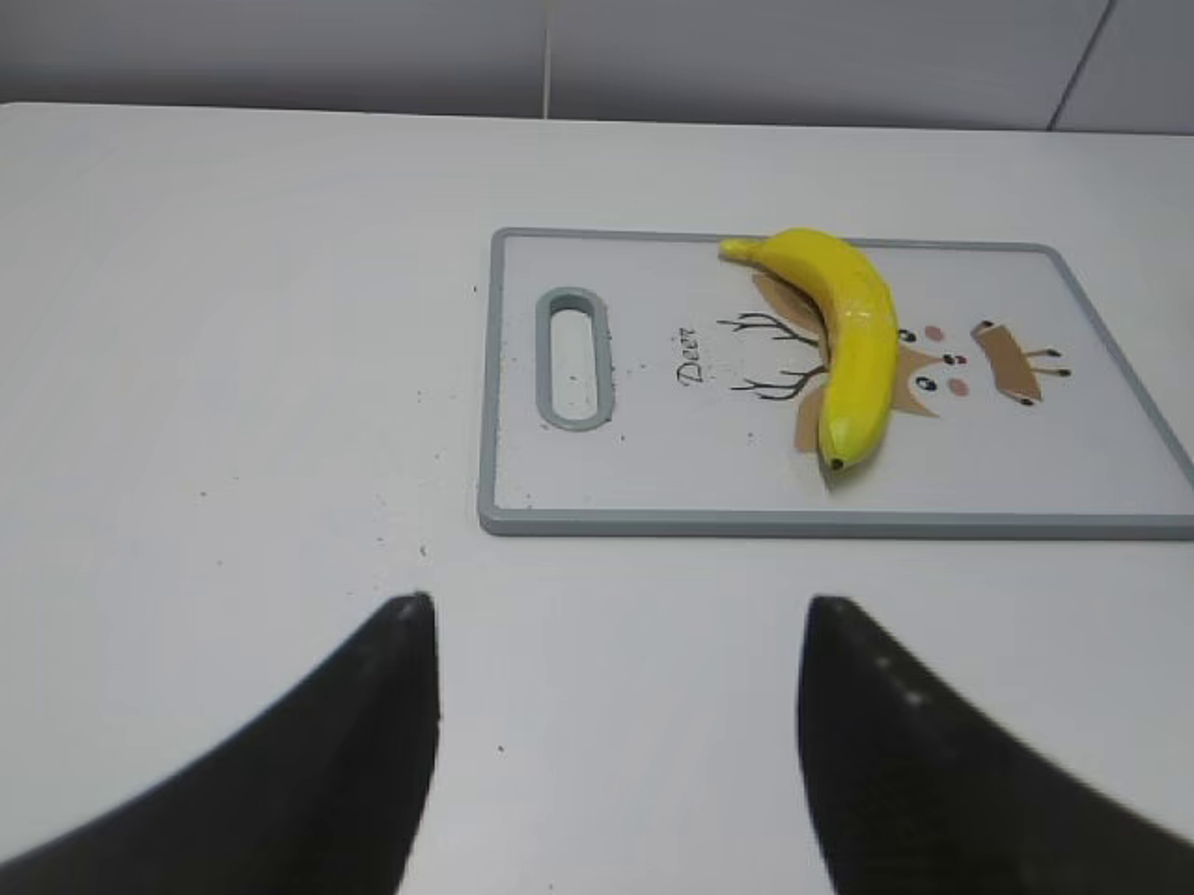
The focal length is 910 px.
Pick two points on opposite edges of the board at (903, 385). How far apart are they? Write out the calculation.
True size ≈ 36.1 cm
Edge pixels: (485, 380), (1145, 388)
Size in pixels = √((1145 − 485)² + (388 − 380)²) = 660 px
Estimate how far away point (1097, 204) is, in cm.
63.8
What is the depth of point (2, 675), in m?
0.355
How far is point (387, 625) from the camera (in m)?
0.105
